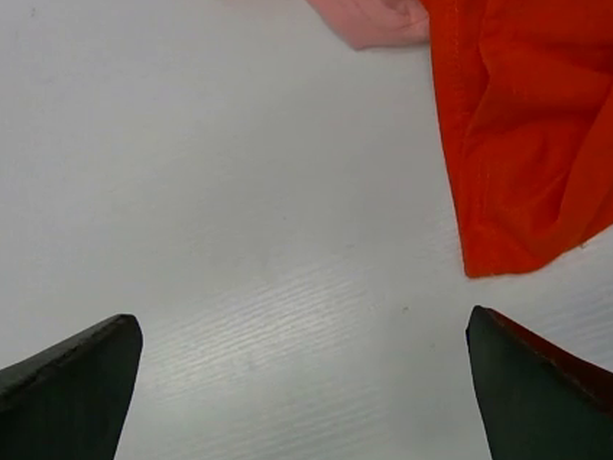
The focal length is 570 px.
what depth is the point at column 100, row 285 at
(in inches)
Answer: Approx. 13.6 inches
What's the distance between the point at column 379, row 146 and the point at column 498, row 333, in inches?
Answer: Approx. 7.5 inches
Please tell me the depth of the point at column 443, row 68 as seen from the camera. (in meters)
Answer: Approx. 0.281 meters
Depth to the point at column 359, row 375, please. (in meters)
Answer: Approx. 0.293 meters
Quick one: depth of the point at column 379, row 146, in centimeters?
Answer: Approx. 30.6 centimeters
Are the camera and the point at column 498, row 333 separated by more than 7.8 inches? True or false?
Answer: False
